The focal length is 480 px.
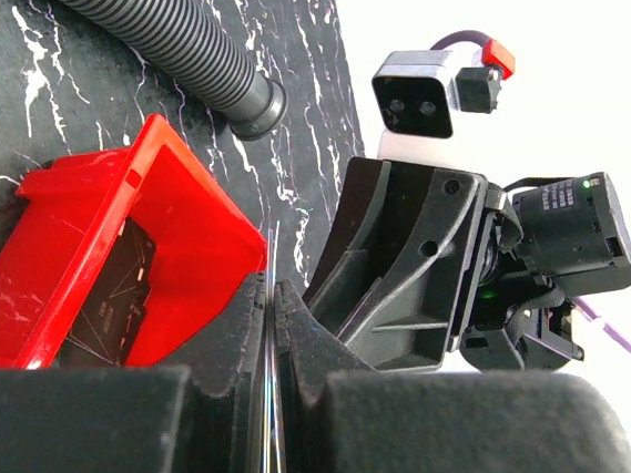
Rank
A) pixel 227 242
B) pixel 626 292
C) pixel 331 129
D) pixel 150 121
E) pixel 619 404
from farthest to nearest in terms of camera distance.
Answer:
pixel 619 404, pixel 626 292, pixel 331 129, pixel 227 242, pixel 150 121

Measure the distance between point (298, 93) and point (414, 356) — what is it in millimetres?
333

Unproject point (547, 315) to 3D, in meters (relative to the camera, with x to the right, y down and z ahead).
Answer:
(0.158, 0.054, 0.342)

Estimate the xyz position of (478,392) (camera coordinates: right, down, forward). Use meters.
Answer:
(0.011, 0.011, 0.034)

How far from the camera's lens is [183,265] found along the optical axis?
301 millimetres

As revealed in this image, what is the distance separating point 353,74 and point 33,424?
66.1 centimetres

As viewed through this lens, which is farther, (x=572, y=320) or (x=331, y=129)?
(x=331, y=129)

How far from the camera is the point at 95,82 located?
0.27m

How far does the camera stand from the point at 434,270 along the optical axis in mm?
247

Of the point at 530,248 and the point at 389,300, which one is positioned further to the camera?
the point at 530,248

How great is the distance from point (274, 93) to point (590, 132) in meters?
0.43

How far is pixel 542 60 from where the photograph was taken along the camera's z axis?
573 millimetres

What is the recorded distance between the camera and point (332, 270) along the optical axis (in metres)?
0.24

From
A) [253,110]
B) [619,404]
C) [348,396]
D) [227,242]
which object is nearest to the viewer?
[348,396]

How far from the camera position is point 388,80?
253mm

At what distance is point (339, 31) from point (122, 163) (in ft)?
1.55

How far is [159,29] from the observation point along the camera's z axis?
264 millimetres

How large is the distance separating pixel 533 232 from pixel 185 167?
207 millimetres

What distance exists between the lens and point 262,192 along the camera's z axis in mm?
433

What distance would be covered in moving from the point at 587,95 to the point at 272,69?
375mm

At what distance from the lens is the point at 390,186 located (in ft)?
0.86

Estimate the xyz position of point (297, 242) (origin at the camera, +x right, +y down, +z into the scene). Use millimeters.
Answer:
(-19, 6, 496)

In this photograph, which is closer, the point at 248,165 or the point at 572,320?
the point at 572,320
